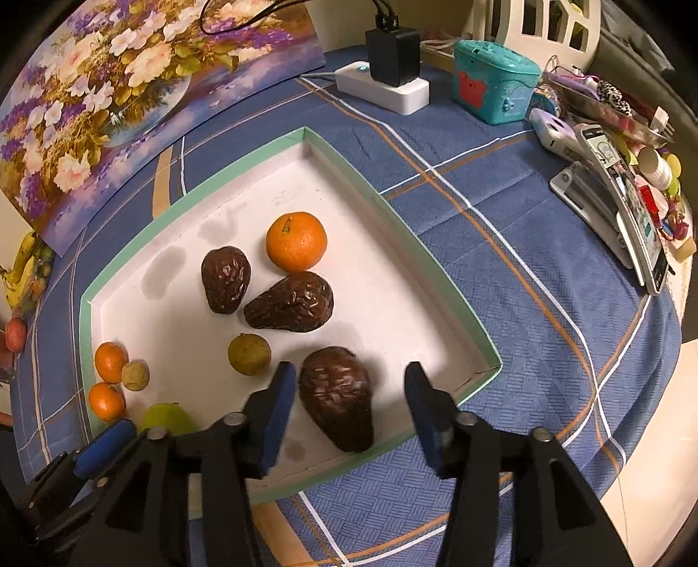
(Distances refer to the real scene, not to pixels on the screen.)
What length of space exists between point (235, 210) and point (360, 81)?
0.207 metres

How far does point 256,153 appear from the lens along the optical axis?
0.195 m

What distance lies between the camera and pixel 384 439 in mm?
134

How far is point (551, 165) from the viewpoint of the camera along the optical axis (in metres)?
0.186

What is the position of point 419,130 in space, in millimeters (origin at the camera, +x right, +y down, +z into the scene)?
(69, -163, 215)

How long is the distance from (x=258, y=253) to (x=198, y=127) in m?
0.294

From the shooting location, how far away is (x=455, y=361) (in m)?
0.144

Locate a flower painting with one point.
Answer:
(109,87)

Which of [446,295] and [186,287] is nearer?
[446,295]

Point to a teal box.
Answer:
[493, 85]

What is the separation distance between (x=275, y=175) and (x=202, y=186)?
66 millimetres

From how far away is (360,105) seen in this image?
248mm

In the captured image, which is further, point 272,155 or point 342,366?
point 272,155

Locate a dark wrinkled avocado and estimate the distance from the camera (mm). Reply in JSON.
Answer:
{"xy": [338, 404], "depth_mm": 118}

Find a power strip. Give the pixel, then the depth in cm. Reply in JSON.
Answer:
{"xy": [384, 90], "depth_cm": 22.1}

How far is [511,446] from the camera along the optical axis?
0.216ft

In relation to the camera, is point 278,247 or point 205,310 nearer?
point 278,247

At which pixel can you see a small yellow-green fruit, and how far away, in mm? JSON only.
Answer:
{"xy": [249, 353], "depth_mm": 141}

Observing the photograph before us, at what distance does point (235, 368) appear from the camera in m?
0.144

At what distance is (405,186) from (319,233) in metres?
0.088

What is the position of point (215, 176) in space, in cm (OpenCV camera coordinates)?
(-11.4, -10.5, 19.2)

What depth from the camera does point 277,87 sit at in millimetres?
300
